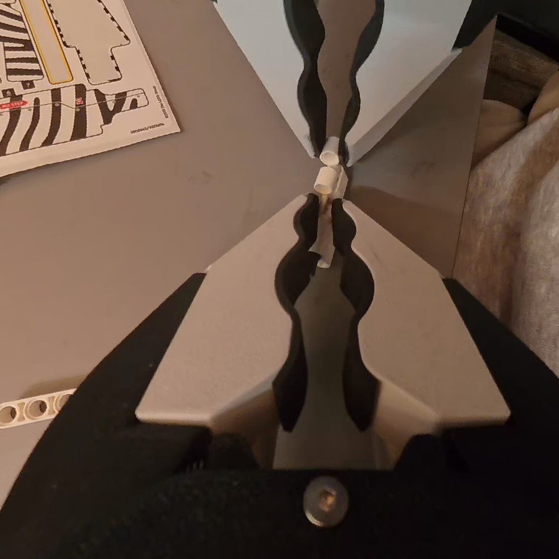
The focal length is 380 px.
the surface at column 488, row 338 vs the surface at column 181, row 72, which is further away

the surface at column 181, row 72

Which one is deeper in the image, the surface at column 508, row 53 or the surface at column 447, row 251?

the surface at column 508, row 53

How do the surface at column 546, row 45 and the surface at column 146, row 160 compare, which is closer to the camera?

the surface at column 146, row 160

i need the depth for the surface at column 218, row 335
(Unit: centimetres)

8.3 cm

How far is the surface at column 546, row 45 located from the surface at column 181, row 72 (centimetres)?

28.8 cm

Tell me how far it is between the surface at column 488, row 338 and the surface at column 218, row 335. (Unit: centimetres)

5.6 cm

